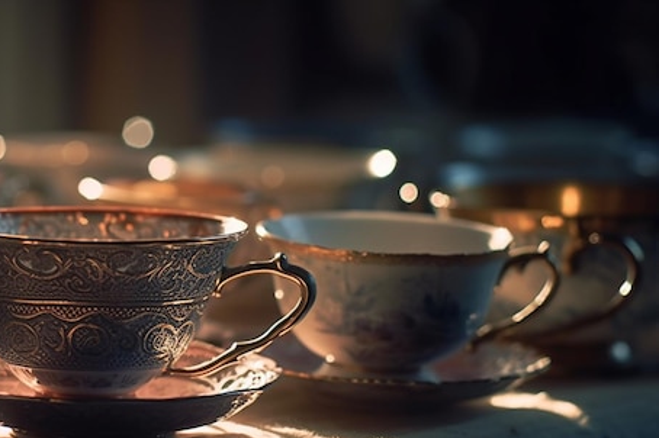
From the viewpoint of this photo, the teacup at (103, 290) is 744 millimeters away.
The saucer at (97, 412) is at a depth of 738 millimeters.
The image puts the white teacup at (398, 286) at a depth of 831 millimeters.
The estimated distance from the saucer at (97, 412) to the cup lip at (221, 219) is 98 millimeters.
The cup lip at (221, 219) has a depth from the camera of 799 millimeters.
Point (497, 432) has a depth from the camera of 815 millimeters.
